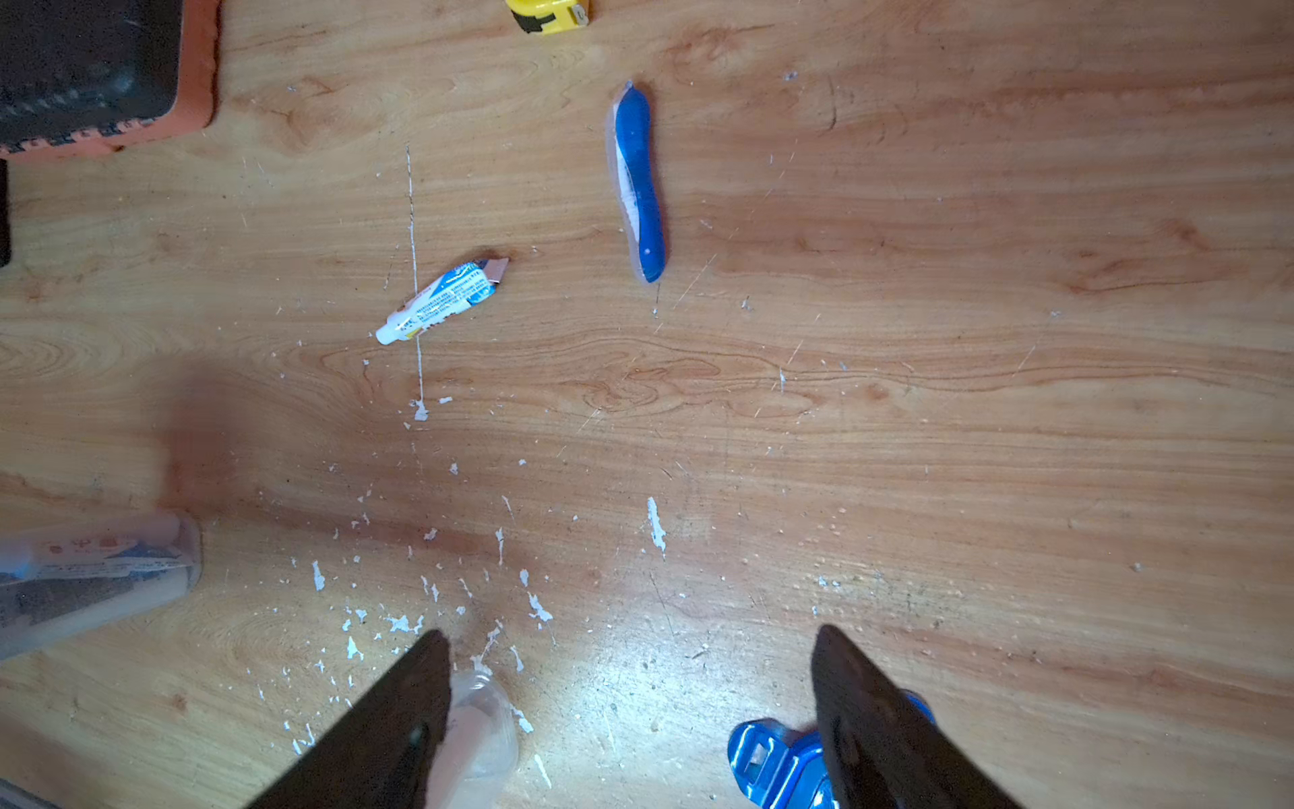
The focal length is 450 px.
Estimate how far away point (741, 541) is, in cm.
24.7
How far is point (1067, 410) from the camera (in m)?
0.210
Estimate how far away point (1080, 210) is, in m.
0.211
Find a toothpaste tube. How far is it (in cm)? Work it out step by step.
Pixel: (465, 284)
Endpoints: (376, 333), (507, 264)
Size in the image = sqrt((507 - 376)^2 + (333 - 264)^2) = 148 px
Actual size: about 9.9 cm
Distance = focal length * actual size / size in the image = 450 * 9.9 / 148 = 30.1 cm
